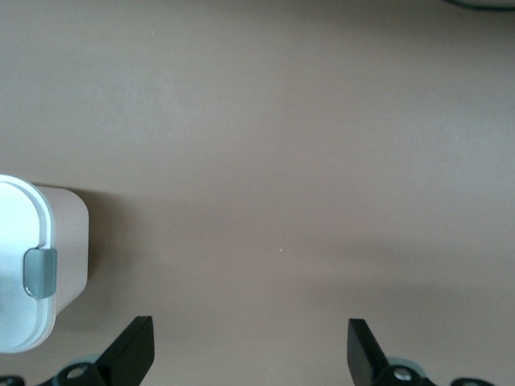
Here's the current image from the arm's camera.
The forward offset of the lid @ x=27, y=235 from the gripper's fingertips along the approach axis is 257 mm.
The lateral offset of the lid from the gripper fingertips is 302 mm left.
